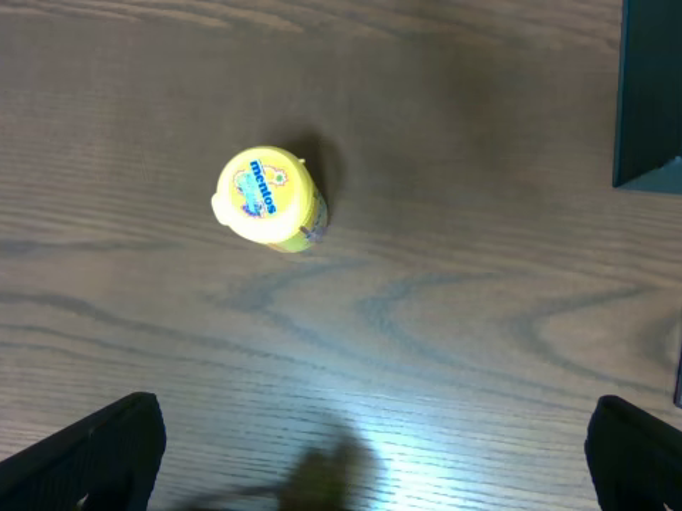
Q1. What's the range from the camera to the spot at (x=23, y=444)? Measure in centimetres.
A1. 36.2 centimetres.

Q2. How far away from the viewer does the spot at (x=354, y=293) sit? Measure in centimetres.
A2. 34.7 centimetres.

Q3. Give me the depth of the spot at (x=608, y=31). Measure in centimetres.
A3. 34.6 centimetres.

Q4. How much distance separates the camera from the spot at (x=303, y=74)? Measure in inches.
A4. 14.5 inches.

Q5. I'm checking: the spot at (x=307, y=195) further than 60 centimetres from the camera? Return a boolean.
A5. False

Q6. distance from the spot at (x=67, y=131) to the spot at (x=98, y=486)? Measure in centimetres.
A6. 37.7 centimetres.

